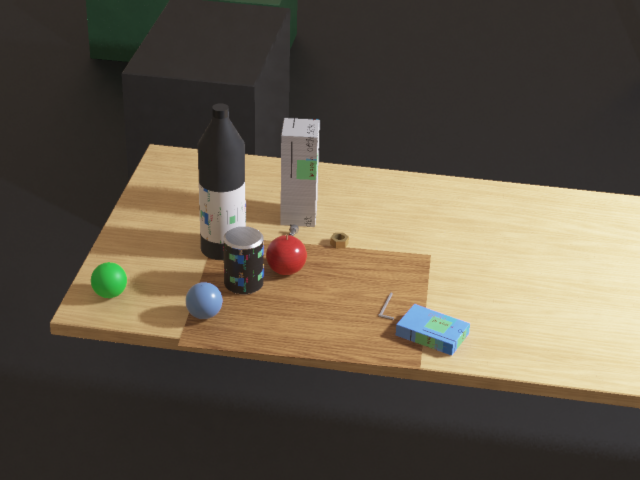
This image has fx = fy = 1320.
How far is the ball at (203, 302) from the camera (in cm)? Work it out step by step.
Physical span ≈ 6.4 cm
Opposite edges: (203, 282), (203, 318)
Span in the image = 318 - 282 = 36 px
Depth = focal length · physical span / span in the image = 1320 · 6.4 / 36 = 234.7 cm
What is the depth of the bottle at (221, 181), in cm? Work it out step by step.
Physical span ≈ 8.4 cm
Opposite edges: (199, 181), (244, 181)
Span in the image = 244 - 199 = 45 px
Depth = focal length · physical span / span in the image = 1320 · 8.4 / 45 = 246.4 cm
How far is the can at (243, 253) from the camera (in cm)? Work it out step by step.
Physical span ≈ 12.7 cm
Opposite edges: (243, 226), (243, 294)
Span in the image = 294 - 226 = 68 px
Depth = focal length · physical span / span in the image = 1320 · 12.7 / 68 = 246.5 cm
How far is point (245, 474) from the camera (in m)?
3.36
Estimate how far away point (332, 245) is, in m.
2.60
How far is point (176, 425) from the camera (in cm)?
350.9
